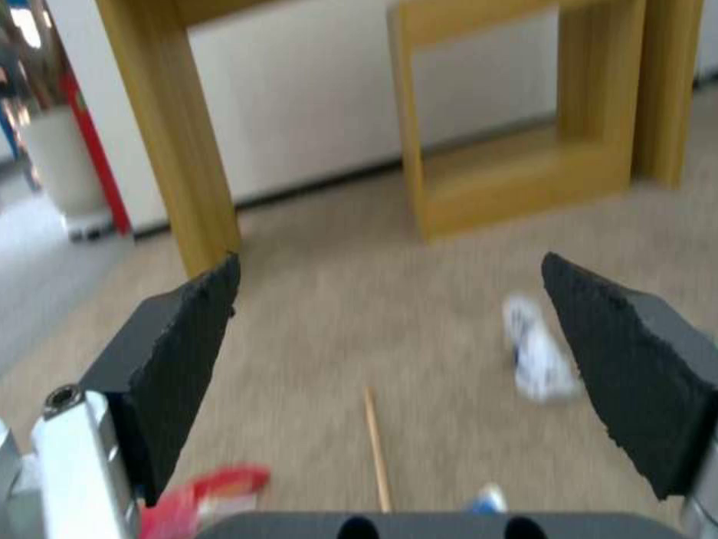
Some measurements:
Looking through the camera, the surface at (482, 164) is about 109 cm away.
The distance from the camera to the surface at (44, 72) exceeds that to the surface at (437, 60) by 31 cm.
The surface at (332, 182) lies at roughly 156 cm from the camera.
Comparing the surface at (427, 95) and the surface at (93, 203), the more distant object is the surface at (93, 203).
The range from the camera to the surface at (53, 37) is 169 cm.
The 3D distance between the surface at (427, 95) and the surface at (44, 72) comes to 173 cm.
